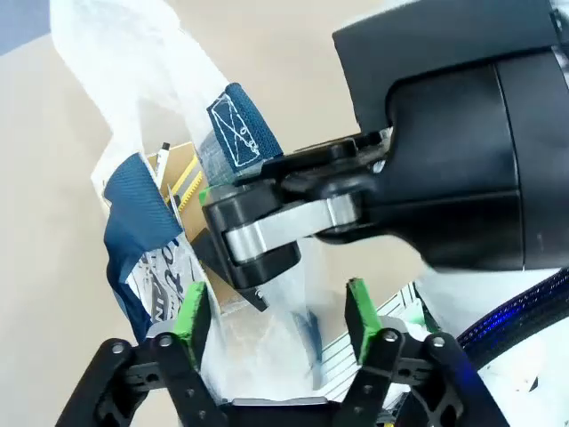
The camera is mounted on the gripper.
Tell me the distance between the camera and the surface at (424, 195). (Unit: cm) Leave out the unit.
8.2
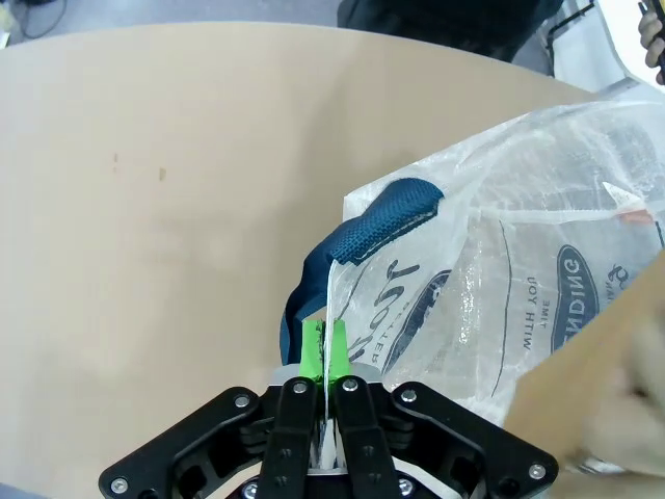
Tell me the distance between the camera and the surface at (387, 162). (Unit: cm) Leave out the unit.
40.6
